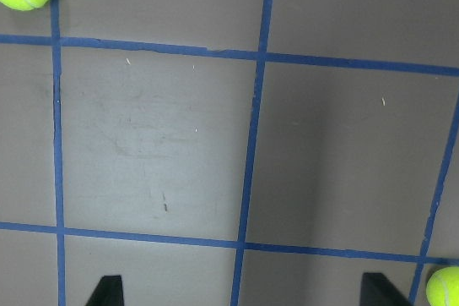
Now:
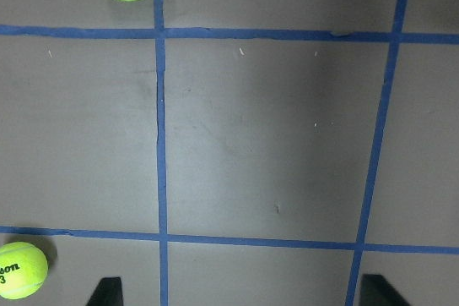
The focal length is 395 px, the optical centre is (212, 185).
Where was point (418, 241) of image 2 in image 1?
[293, 241]
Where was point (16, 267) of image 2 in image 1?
out of view
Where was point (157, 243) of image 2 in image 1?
[54, 235]
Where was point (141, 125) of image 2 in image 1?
[39, 123]
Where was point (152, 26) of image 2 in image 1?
[49, 35]
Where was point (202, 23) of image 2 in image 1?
[93, 34]
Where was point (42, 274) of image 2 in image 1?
out of view
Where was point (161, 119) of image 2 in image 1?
[57, 118]
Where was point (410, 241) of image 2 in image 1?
[286, 241]
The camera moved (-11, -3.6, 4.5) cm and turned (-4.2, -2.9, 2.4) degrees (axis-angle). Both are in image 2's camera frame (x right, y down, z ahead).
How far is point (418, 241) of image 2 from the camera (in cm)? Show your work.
Same point in image 1: (293, 241)
Lens distortion: small
Corrected for the turn = (293, 241) rotated by (4.2, 2.9, -2.4) degrees = (315, 208)
Parallax in x = 315 - 418 = -103 px
Pixels from centre = 315 - 212 = 103 px
Depth = (focal length · move right - pixels from centre · move ahead) / parallax = (395 · (-11) - 103 · 4.5) / (-103) = (-4345 - 463.5) / (-103) = -4808.5 / (-103) = 46.7 cm
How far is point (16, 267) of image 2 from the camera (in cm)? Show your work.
Same point in image 1: out of view, so can't triangulate
Depth ≈ 45.3 cm
